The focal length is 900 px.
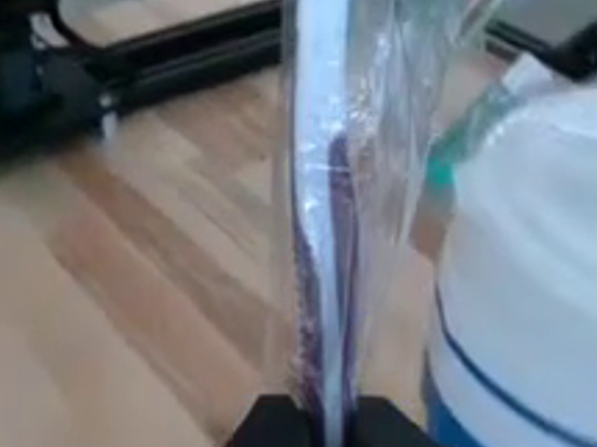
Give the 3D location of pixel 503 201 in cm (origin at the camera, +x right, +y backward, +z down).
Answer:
(4.3, -19.4, -0.4)

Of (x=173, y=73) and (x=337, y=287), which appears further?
(x=173, y=73)

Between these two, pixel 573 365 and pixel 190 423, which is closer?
pixel 573 365

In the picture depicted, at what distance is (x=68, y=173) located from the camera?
58.0cm

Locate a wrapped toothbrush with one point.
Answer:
[342, 109]

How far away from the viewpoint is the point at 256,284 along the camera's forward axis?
1.628 feet

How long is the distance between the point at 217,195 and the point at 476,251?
0.382 m

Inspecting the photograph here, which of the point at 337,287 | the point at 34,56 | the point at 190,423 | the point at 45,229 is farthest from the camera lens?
the point at 34,56

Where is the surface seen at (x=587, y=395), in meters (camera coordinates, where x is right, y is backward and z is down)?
(0.056, -0.178, 0.034)

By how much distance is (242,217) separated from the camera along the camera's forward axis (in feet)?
1.794

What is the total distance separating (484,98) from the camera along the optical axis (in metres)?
0.530

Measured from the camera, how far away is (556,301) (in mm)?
178

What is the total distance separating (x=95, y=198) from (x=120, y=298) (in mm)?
99

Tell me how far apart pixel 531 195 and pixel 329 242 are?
0.103m

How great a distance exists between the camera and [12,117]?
0.585 metres

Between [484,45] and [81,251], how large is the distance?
391mm

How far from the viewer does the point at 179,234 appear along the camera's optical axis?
531mm

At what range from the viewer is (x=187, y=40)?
71.8 cm
